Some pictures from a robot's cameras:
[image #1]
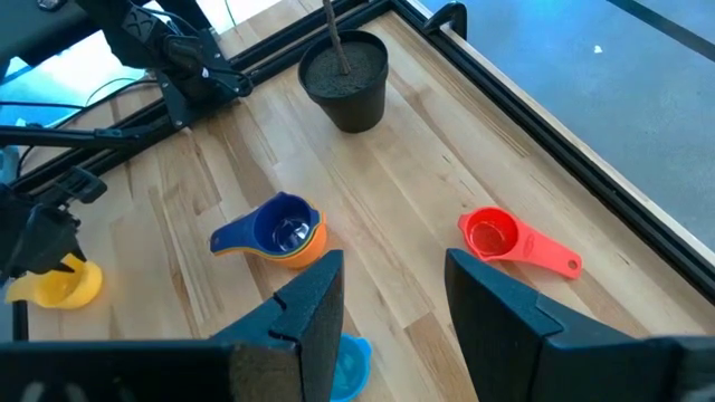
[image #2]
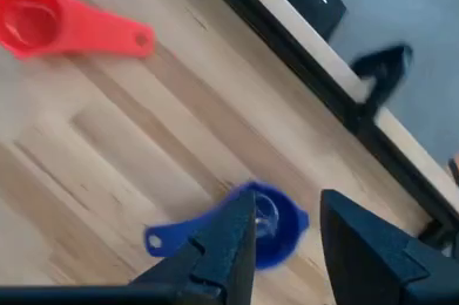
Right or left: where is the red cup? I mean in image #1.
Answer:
right
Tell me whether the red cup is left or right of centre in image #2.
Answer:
left
